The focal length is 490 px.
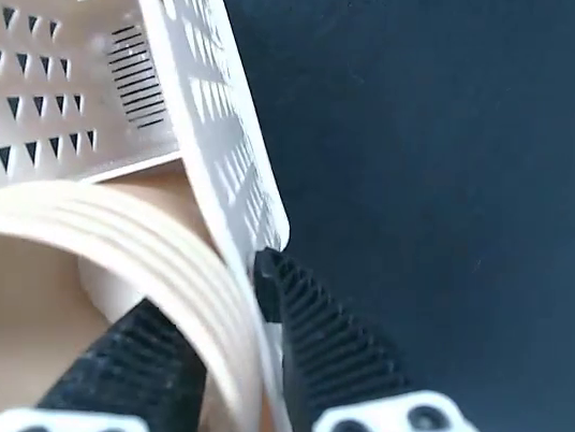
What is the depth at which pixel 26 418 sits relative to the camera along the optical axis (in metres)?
0.077

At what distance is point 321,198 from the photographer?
288 millimetres

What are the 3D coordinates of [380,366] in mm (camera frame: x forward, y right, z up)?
(92, 17, -28)

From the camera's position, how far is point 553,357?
1.205 feet

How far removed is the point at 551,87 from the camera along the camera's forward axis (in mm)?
325

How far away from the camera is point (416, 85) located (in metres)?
0.295

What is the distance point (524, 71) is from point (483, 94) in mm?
33

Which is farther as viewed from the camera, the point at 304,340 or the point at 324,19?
the point at 324,19

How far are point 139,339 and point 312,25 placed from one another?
0.721 ft

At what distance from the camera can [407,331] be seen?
324 mm

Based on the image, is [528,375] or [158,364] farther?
[528,375]

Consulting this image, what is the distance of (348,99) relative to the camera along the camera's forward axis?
283 mm

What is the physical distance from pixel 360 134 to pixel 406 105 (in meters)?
0.034

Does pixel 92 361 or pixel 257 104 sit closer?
pixel 92 361

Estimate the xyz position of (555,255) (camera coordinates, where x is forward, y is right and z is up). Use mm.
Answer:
(351, 187, -27)

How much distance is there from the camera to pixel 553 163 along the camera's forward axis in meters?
0.336

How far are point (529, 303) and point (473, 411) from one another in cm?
8.5
